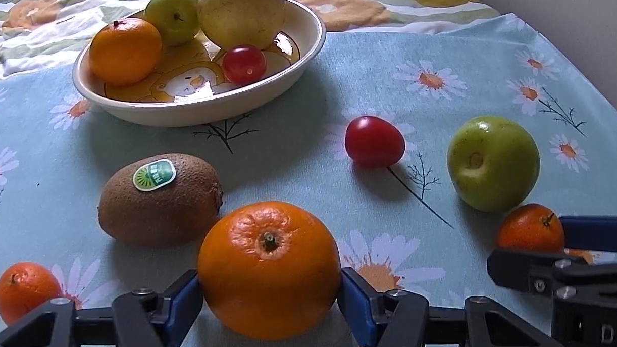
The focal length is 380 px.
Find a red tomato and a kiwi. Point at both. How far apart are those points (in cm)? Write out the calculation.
Red tomato: at (374, 140), depth ≈ 20.7 cm
Kiwi: at (159, 198), depth ≈ 16.9 cm
Gap across the image ≈ 11.4 cm
Depth gap = 20.7 - 16.9 = 3.8 cm
Total distance = √(gap across the image² + depth gap²) = √(11.4² + 3.8²) = 12.0 cm
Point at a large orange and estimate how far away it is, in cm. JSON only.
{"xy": [269, 269], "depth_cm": 12.6}
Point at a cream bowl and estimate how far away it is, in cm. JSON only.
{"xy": [156, 110], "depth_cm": 21.1}
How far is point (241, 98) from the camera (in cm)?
22.5
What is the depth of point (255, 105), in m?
0.242
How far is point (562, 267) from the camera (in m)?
0.107
